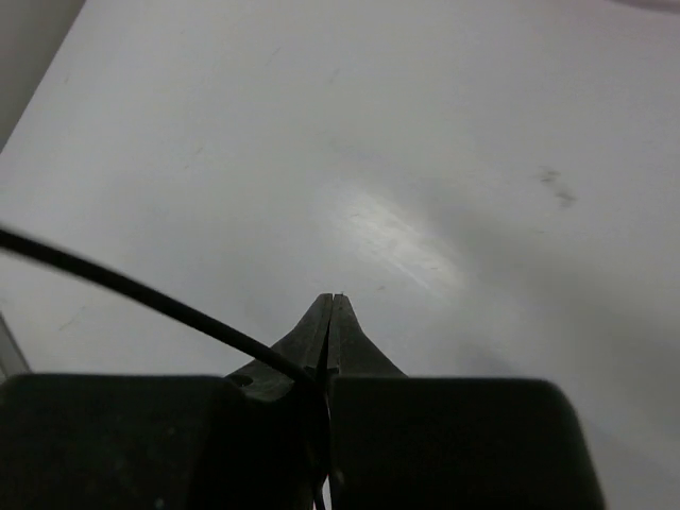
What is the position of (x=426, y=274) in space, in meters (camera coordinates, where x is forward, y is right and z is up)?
(0.252, 0.047, -0.014)

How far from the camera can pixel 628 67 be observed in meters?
0.23

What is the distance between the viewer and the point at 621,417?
199 mm

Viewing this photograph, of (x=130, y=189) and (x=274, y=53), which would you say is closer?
(x=274, y=53)

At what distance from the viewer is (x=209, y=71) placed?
1.205 feet

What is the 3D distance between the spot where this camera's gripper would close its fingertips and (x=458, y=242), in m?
0.12

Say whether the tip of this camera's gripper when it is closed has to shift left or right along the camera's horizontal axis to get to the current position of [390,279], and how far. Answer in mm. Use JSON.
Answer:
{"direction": "right", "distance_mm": 32}

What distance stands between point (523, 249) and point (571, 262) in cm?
2.5

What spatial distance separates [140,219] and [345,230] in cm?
20.7

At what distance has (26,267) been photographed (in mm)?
439

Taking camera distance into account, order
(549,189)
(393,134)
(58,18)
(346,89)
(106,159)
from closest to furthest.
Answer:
(549,189)
(393,134)
(346,89)
(106,159)
(58,18)

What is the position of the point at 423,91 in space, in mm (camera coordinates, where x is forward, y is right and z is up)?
(275, 49, 106)

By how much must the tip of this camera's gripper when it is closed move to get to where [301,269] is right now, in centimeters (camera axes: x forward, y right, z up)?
(14.2, -2.8, 0.7)

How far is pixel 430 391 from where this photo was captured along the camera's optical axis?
0.03 m

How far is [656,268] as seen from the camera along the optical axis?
20.4 cm

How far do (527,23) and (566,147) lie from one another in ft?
0.28

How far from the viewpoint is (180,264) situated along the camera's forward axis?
342 mm

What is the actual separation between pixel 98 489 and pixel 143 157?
0.41m

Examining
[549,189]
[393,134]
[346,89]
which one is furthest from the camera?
[346,89]

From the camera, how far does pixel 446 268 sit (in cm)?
24.8

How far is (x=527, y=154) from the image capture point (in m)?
0.24

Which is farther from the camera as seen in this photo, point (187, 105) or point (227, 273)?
point (187, 105)

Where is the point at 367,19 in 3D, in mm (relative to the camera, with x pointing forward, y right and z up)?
(304, 13, 171)

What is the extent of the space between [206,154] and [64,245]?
0.637 ft

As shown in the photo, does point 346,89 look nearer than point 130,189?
Yes

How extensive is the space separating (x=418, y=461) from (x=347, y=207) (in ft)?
0.85

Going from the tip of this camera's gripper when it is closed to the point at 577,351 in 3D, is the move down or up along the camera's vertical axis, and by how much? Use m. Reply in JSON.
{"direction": "down", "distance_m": 0.032}
